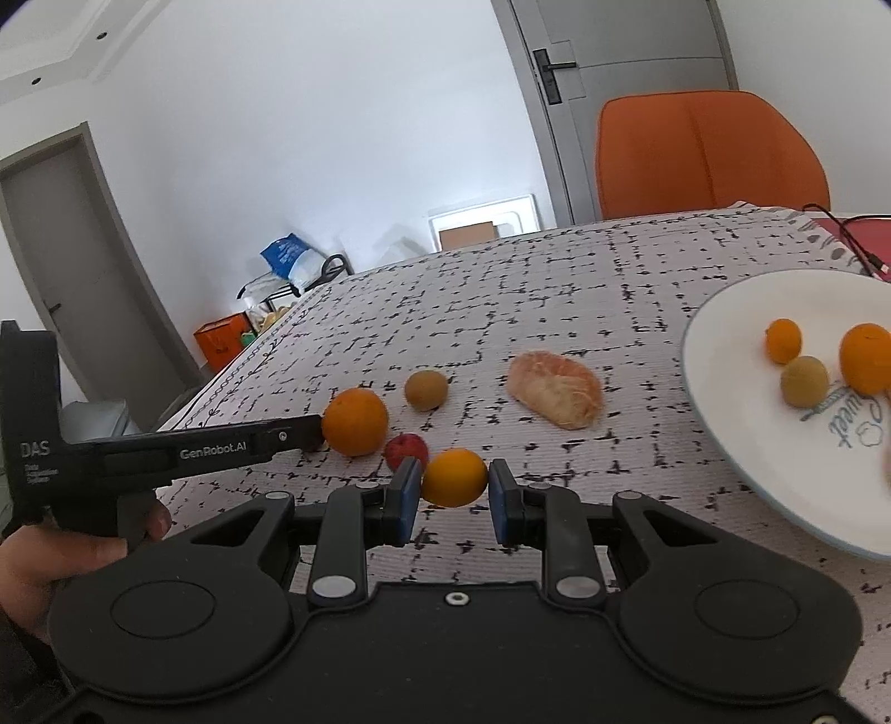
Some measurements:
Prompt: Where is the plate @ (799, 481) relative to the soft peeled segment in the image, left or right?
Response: Right.

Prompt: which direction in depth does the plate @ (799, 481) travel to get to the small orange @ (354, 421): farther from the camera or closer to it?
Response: Farther.

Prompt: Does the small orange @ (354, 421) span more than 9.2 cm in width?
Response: No.

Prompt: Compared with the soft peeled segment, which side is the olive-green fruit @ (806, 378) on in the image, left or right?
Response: Right.

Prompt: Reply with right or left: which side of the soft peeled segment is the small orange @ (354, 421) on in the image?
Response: Left.

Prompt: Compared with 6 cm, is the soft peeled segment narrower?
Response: Yes.

